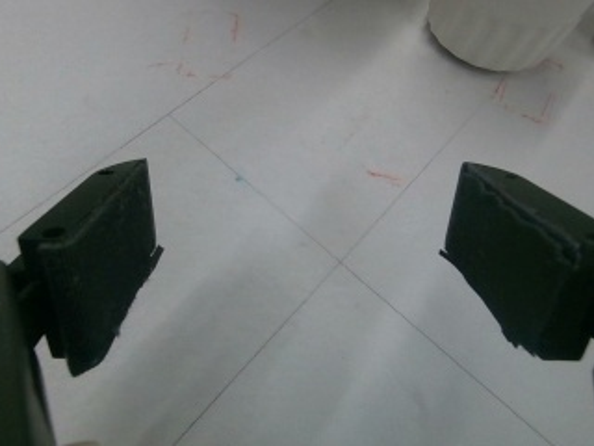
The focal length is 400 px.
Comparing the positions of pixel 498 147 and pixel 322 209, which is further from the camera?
pixel 498 147

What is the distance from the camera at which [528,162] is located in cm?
17.6

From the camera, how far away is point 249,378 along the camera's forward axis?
12.4 centimetres

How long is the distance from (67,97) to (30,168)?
3.6 cm

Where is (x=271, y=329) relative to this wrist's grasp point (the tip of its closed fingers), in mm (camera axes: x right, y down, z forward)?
(-7, 39, 24)

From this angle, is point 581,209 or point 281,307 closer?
point 281,307

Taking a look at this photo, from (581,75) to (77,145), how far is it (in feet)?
0.769

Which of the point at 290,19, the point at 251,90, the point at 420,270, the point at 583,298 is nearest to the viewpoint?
the point at 583,298

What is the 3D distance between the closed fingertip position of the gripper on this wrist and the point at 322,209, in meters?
0.048

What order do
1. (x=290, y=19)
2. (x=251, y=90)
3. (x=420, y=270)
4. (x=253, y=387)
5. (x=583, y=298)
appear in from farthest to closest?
(x=290, y=19)
(x=251, y=90)
(x=420, y=270)
(x=253, y=387)
(x=583, y=298)

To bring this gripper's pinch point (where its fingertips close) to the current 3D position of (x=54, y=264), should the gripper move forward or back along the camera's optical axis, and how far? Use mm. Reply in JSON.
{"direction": "back", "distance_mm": 41}

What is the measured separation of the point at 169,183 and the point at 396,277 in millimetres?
91

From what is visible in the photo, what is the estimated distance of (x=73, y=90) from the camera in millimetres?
164

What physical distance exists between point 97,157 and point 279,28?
0.106 meters

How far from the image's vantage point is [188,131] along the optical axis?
162 millimetres

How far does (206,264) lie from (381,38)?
142 millimetres

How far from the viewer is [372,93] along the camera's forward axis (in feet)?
0.602

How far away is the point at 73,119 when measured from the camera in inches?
6.19

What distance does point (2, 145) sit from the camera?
0.485ft

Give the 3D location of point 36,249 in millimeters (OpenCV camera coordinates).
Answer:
(-46, 5, 68)

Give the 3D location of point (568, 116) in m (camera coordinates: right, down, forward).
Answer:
(0.124, -0.049, 0.190)

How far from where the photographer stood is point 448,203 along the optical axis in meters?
0.163

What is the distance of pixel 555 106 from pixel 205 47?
165mm

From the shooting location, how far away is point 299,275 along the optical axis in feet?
0.463

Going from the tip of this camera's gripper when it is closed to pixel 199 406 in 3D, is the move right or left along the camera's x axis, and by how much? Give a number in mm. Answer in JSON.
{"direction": "left", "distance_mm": 28}

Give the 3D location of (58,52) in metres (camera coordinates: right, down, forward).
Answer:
(-0.106, -0.075, 0.171)

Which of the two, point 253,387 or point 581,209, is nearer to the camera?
point 253,387
